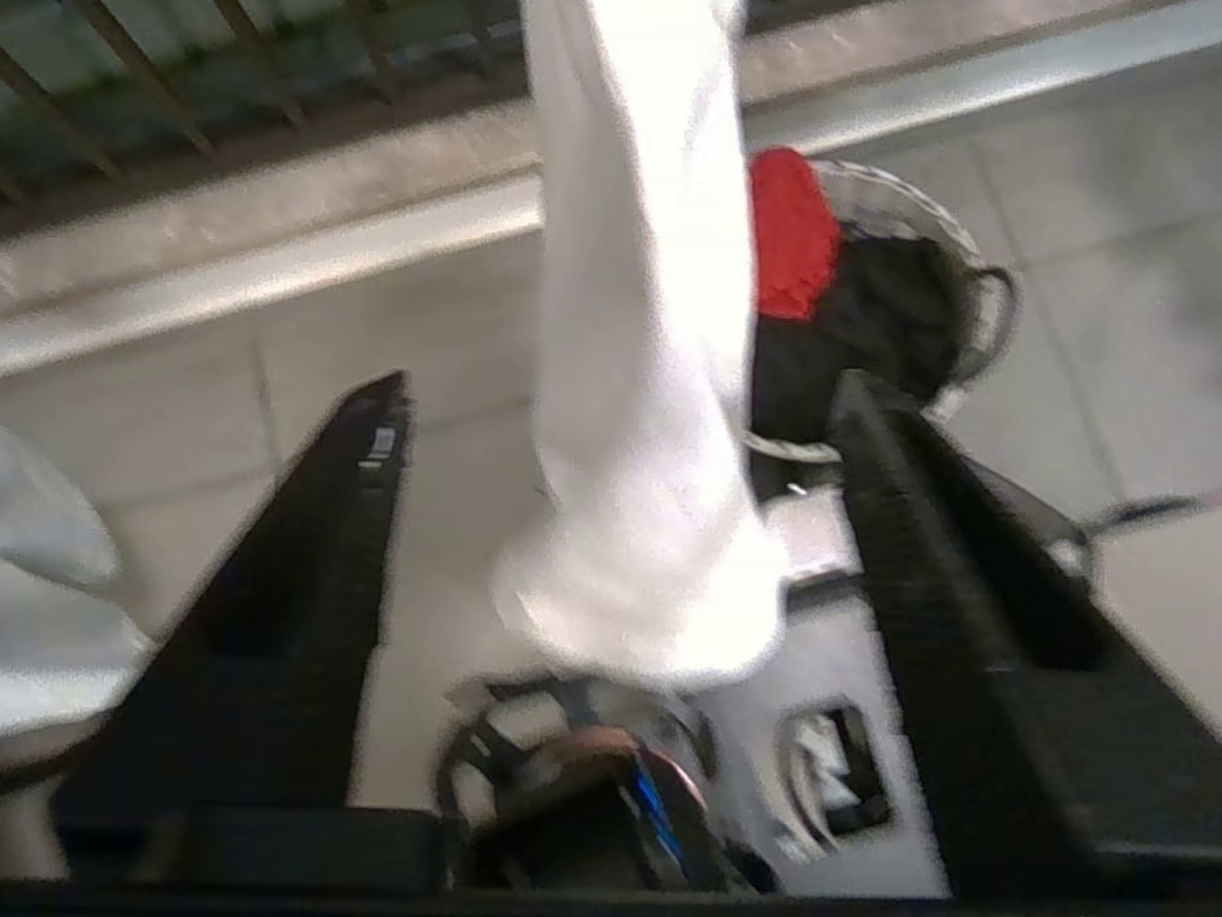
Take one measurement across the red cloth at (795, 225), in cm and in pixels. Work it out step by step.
Actual size ≈ 19.1 cm
Endpoints: (791, 150), (800, 320)
Size in pixels = √((800 - 791)² + (320 - 150)²) = 170 px
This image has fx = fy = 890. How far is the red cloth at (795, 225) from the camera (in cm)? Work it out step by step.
Distance = focal length · actual size / size in pixels = 890 · 19.1 / 170 = 100.0 cm
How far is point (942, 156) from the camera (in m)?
1.358
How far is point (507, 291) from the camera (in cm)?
141.8
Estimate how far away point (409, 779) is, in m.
1.205
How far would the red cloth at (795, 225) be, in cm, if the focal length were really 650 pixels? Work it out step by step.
Distance = focal length · actual size / size in pixels = 650 · 19.1 / 170 = 73.0 cm
